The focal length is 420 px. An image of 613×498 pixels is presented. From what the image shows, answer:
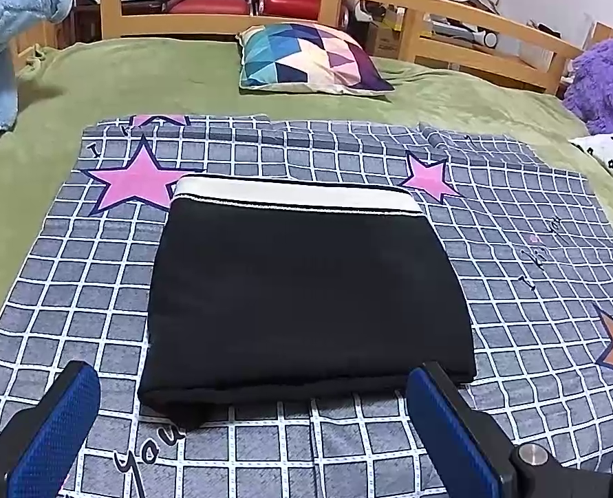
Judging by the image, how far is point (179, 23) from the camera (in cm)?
109.6

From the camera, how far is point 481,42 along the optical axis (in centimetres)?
209.9

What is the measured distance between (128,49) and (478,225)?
1.010 m

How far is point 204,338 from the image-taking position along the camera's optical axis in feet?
1.157

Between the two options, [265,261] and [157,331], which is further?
[265,261]

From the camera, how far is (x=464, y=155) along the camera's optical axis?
75.5cm

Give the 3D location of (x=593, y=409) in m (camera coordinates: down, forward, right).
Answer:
(0.188, 0.400, 0.354)

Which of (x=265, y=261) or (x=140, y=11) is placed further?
(x=140, y=11)

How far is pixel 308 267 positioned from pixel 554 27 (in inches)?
78.14

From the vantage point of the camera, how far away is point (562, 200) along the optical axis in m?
0.745

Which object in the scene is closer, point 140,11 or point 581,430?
point 581,430

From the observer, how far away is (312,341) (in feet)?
1.219

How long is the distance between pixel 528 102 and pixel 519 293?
1049 millimetres

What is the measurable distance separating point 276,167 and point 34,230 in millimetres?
382

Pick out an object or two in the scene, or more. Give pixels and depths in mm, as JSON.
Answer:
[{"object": "folded pants", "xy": [304, 303], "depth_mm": 403}, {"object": "grey checked sheet", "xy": [522, 269], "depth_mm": 579}]

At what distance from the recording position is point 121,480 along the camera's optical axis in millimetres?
282

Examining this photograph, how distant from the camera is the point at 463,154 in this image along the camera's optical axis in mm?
756

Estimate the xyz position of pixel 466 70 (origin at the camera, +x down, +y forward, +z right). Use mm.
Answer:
(-630, 1347, 585)
